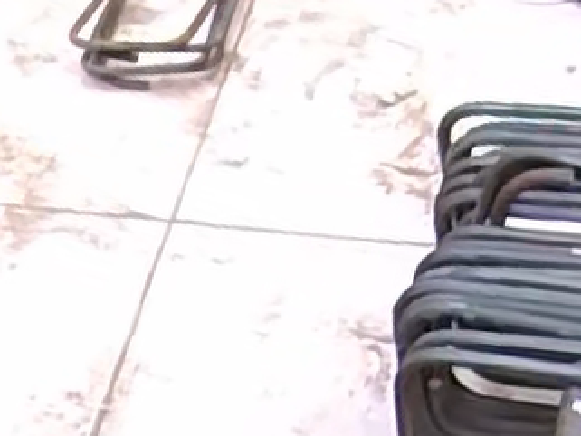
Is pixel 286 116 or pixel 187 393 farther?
pixel 286 116

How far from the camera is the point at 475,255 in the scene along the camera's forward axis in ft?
1.68

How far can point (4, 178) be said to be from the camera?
0.87 meters

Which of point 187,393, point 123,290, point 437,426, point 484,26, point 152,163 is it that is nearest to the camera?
point 437,426

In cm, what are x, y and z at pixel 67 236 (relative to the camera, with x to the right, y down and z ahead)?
(-14.9, 1.2, 81.4)

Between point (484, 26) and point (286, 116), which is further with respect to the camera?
point (484, 26)

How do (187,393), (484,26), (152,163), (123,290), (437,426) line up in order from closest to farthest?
(437,426) → (187,393) → (123,290) → (152,163) → (484,26)

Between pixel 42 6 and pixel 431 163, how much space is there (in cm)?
39.4

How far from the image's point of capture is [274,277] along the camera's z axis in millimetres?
772

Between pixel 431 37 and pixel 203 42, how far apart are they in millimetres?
190

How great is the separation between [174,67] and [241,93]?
0.182 feet

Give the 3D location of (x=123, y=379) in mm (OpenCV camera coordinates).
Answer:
(-97, 94, 711)

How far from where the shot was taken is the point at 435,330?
18.86 inches

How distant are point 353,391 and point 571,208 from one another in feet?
0.73

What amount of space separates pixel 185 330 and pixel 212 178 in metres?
0.15

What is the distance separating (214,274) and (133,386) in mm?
107

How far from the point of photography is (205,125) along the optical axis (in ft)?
2.96

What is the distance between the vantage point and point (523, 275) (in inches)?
19.56

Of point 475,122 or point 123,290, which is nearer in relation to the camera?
point 475,122

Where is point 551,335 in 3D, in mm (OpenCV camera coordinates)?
(99, 45, 467)

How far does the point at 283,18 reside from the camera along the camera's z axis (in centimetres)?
102.9

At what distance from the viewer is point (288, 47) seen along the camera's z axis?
39.07 inches

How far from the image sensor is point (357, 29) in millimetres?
1009
